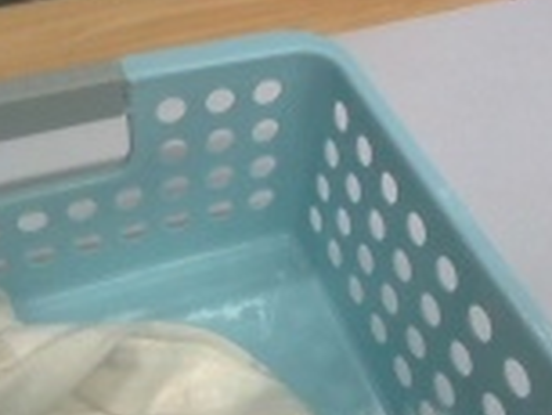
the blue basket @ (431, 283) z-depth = 8.3 inches.
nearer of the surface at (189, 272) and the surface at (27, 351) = The surface at (27, 351).
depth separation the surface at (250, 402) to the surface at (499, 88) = 5.4 inches.
